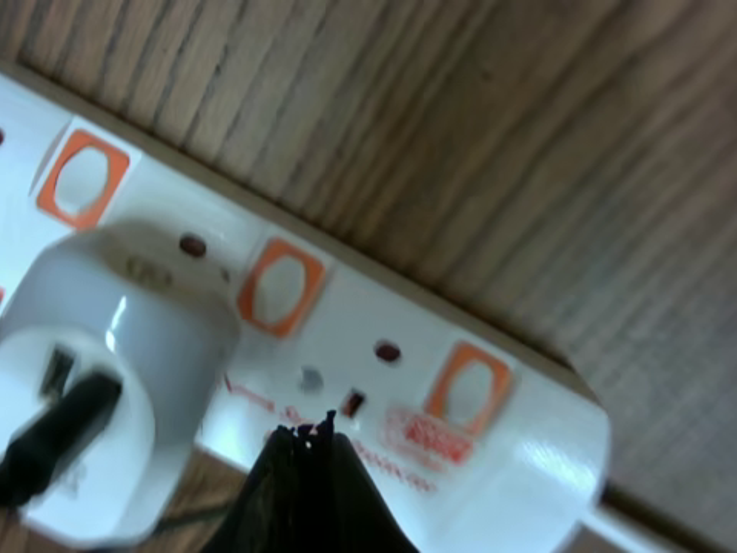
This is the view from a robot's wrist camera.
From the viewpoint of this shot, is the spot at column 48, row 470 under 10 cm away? Yes
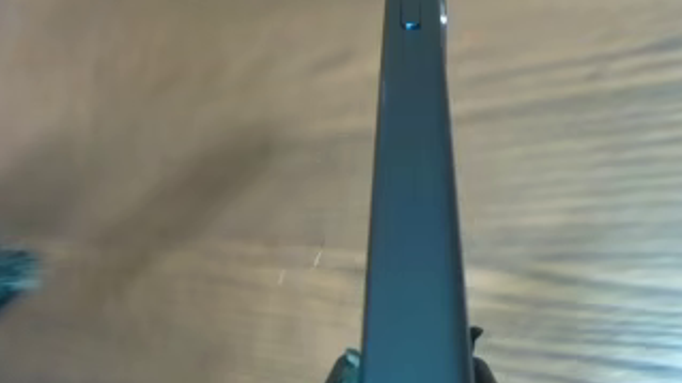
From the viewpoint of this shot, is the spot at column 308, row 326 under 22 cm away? No
